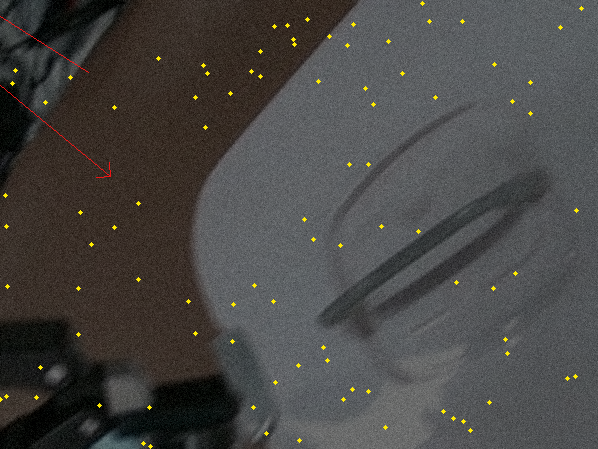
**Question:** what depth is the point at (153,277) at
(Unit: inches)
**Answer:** 31.0 inches

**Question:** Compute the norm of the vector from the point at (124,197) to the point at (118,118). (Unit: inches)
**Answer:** 3.0 inches

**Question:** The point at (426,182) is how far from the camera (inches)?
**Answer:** 14.4 inches

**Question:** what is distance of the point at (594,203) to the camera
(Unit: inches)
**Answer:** 12.0 inches

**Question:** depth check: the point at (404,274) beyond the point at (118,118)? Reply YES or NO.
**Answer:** NO

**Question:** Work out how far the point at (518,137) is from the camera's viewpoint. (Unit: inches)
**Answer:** 13.0 inches

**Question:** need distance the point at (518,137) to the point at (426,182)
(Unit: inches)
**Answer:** 1.9 inches

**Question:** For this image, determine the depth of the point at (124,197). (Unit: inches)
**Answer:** 32.0 inches

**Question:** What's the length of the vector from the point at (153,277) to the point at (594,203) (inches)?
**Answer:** 21.5 inches

